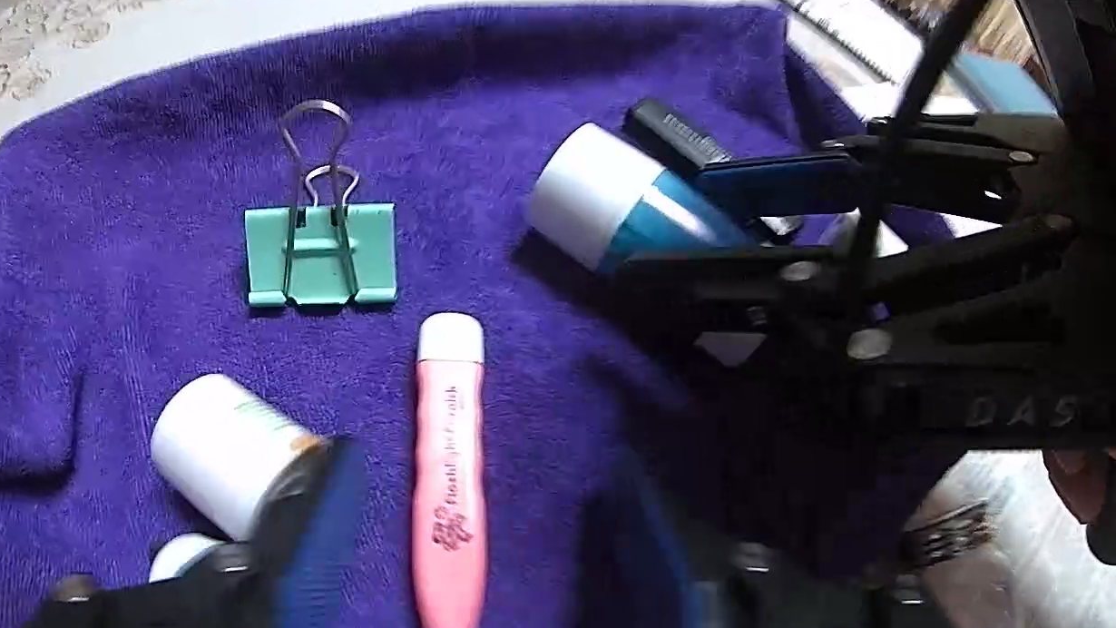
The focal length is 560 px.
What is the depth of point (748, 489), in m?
0.139
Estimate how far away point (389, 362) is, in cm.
14.5
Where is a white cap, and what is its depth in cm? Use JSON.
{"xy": [592, 182], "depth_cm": 14.4}
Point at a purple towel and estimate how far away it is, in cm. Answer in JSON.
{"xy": [93, 260], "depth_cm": 13.8}
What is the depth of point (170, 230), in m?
0.152
